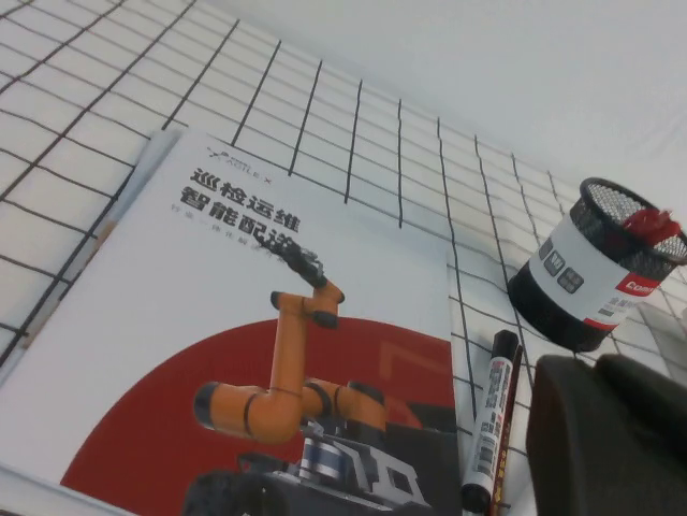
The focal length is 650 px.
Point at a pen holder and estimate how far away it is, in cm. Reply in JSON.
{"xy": [593, 269], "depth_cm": 44.6}
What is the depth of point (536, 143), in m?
0.754
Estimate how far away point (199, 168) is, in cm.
43.4
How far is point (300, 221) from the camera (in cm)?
44.4
